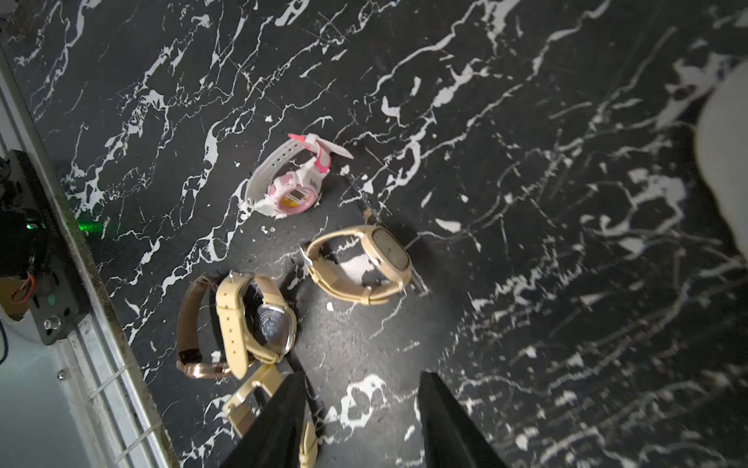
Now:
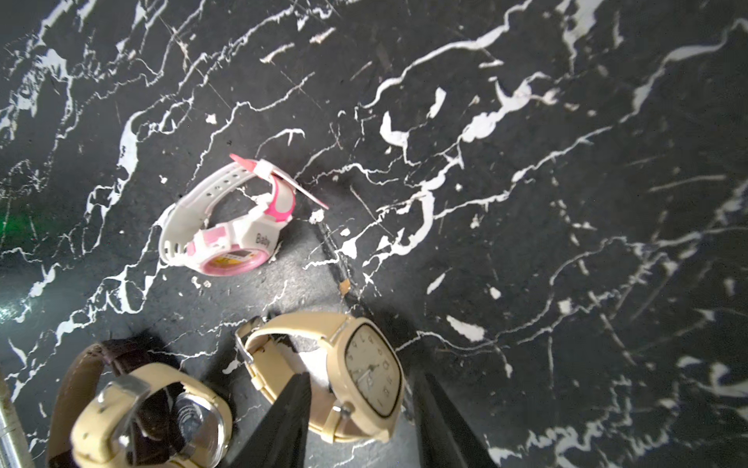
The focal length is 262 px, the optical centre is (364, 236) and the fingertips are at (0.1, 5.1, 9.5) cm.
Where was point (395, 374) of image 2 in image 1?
[405, 256]
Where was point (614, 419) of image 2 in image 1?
[547, 264]
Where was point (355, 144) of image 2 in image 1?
[366, 119]
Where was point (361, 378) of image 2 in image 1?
[384, 250]
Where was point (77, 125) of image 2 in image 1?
[173, 138]
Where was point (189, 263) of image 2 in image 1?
[269, 201]
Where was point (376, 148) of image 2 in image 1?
[380, 120]
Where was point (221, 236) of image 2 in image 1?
[290, 178]
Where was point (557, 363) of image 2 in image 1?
[508, 235]
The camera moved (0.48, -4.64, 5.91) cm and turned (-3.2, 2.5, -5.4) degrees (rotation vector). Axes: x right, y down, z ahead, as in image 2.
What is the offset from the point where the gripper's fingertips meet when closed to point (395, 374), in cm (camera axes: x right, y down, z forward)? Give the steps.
Match in image 1: (405, 256)
Lens distortion: small
Corrected for the turn = (405, 256) rotated by (3.2, -2.5, 5.4) degrees = (392, 244)
Parallax in y = 244 − 374 = -130 px
Pixels from centre = 244 − 236 = 8 px
Depth = (focal length × move down − pixels from centre × move ahead) ÷ parallax = (262 × (-4.64) − 8 × 5.91) ÷ (-130) = (-1215.68 − 47.28) ÷ (-130) = -1262.96 ÷ (-130) = 9.7 cm
Right of the camera ≈ 1.1 cm
Down from the camera ≈ 4.8 cm
From the fingertips = (right, down, depth) − fingertips = (1.1, 4.8, 9.7) − (0.1, 5.1, 9.5) = (1.0, -0.3, 0.2) cm
Is that point where the fingertips would close? yes
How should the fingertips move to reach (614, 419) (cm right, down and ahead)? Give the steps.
Match in image 1: (547, 264)
Lens distortion: small
Corrected for the turn = (547, 264) rotated by (3.2, -2.5, 5.4) degrees = (527, 265)
Parallax in y = 265 − 419 = -154 px
Pixels from centre = 265 − 236 = 29 px
Depth = (focal length × move down − pixels from centre × move ahead) ÷ parallax = (262 × (-4.64) − 29 × 5.91) ÷ (-154) = (-1215.68 − 171.39) ÷ (-154) = -1387.07 ÷ (-154) = 9.0 cm
Right of the camera ≈ 8.7 cm
Down from the camera ≈ 5.9 cm
From the fingertips = (right, down, depth) − fingertips = (8.7, 5.9, 9.0) − (0.1, 5.1, 9.5) = (8.6, 0.8, -0.5) cm
Is that point where the fingertips would close? no
